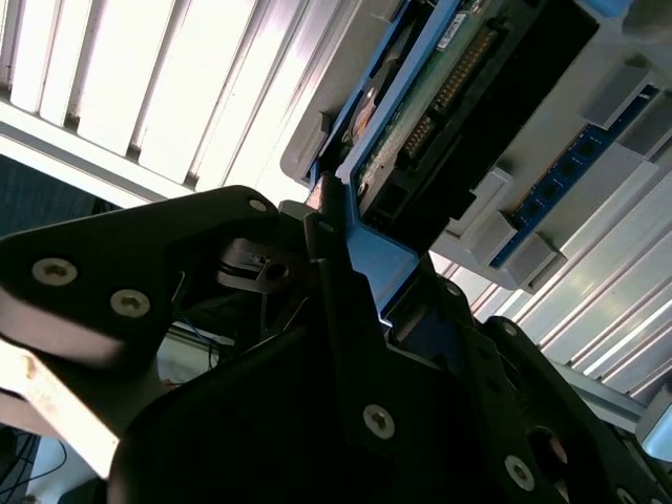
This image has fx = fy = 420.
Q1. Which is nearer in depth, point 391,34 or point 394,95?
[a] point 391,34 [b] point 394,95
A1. b

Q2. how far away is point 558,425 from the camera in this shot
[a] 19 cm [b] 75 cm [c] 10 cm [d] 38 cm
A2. c

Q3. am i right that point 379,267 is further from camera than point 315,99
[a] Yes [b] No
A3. b

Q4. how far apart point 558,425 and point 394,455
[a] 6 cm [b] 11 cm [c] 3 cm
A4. a

